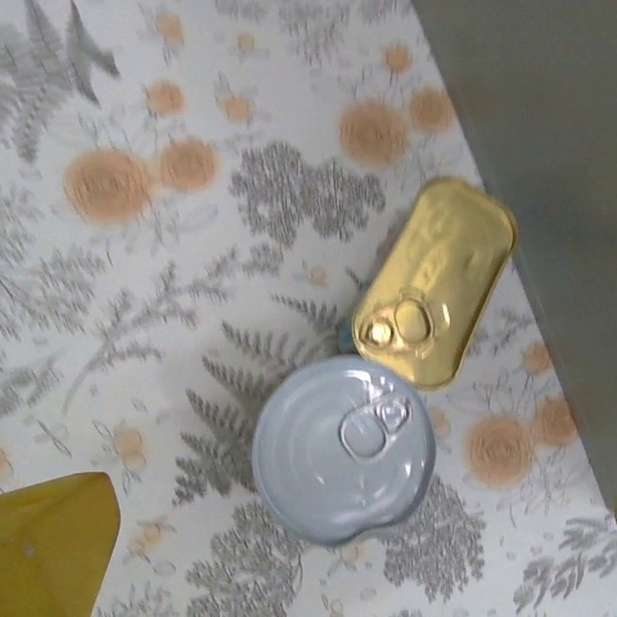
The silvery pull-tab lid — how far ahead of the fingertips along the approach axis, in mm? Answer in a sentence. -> The fingertips would draw level with the silvery pull-tab lid after a forward move of 88 mm.
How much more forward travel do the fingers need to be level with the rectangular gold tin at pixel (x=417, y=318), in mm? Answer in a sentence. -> In the gripper's forward direction, the gap from the tips to the rectangular gold tin measures 135 mm.
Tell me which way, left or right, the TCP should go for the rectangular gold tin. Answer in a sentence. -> With respect to the fingers, the rectangular gold tin is located on the right.
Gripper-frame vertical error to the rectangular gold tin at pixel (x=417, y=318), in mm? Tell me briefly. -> Go 32 mm down.
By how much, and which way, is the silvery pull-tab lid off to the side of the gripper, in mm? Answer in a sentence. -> To be in line with the silvery pull-tab lid, the fingertips should slide 7 mm to the left.
